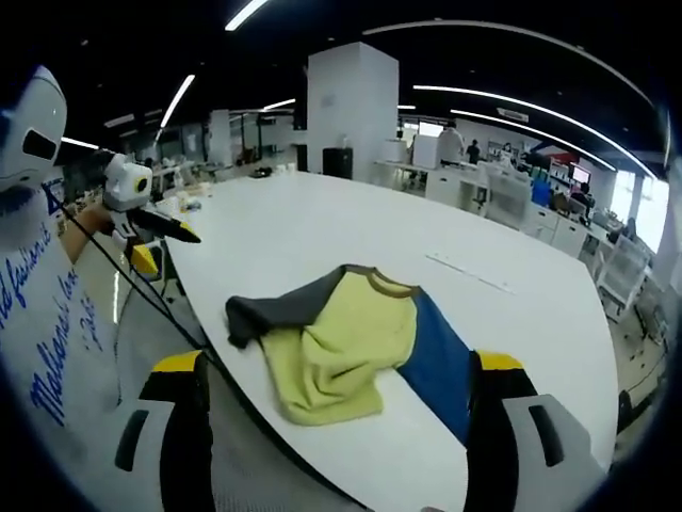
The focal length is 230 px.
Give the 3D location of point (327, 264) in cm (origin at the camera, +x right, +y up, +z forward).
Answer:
(-2.6, -1.9, 58.1)

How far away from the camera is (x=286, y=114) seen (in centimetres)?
525.4

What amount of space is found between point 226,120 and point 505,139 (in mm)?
7767

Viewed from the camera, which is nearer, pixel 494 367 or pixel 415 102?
pixel 494 367

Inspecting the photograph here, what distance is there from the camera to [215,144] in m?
5.10

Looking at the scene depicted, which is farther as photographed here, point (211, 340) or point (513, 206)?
point (513, 206)

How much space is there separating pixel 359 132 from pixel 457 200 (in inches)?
60.64

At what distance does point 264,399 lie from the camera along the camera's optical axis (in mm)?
265

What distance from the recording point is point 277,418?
9.50 inches

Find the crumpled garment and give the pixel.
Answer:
(347, 348)

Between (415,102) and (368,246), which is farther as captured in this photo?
(415,102)

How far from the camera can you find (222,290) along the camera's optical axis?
471 millimetres

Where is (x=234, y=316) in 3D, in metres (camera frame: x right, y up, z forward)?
(-0.186, -0.108, 0.368)

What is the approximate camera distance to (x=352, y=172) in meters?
2.93

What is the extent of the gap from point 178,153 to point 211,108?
4.995 feet

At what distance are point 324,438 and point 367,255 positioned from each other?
1.564 ft

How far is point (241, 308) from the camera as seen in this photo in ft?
1.22

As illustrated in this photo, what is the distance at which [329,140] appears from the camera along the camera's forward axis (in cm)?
298.4
